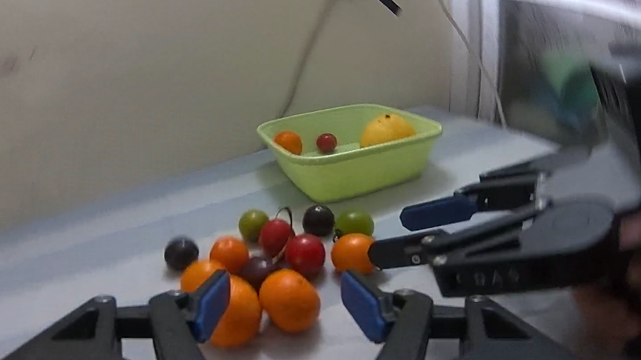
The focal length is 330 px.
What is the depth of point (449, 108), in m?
0.626
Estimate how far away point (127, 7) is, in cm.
31.9
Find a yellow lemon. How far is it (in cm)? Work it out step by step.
Location: (387, 130)
Opposite edges: (361, 133), (410, 122)
Size in the image = √((410 - 361)² + (133 - 122)²) = 50 px
Actual size ≈ 5.3 cm
Distance = focal length × actual size / size in the image = 330 × 5.3 / 50 = 35.0 cm
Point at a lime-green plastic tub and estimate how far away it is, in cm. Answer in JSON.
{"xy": [353, 165], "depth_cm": 28.4}
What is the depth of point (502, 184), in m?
0.164
